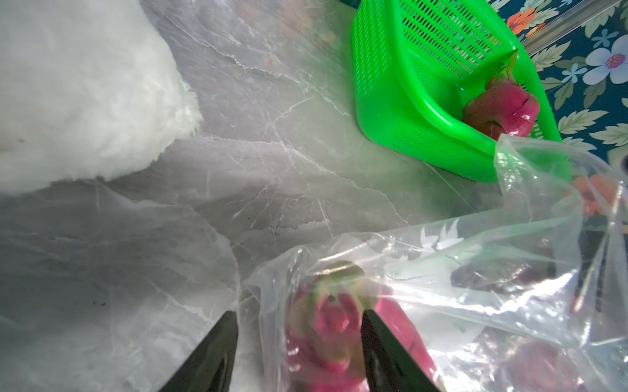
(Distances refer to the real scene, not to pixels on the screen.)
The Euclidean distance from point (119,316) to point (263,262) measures 9.4 cm.
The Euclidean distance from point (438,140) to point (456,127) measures 5.0 cm.
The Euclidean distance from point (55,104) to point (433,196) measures 37.1 cm.
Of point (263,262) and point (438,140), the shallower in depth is point (263,262).
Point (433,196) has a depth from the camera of 32.0 cm.
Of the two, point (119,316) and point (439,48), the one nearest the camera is point (119,316).
